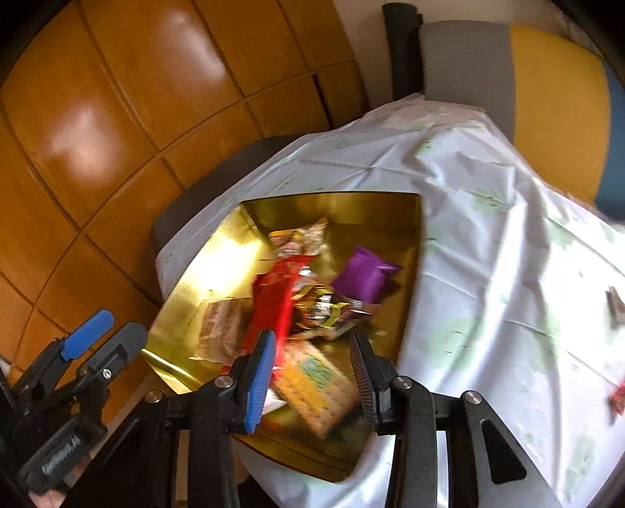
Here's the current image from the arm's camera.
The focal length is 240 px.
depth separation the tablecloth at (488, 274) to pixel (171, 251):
10.3 inches
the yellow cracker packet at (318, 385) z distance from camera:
6.8 inches
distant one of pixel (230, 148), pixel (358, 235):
Pixel (230, 148)
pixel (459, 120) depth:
16.9 inches
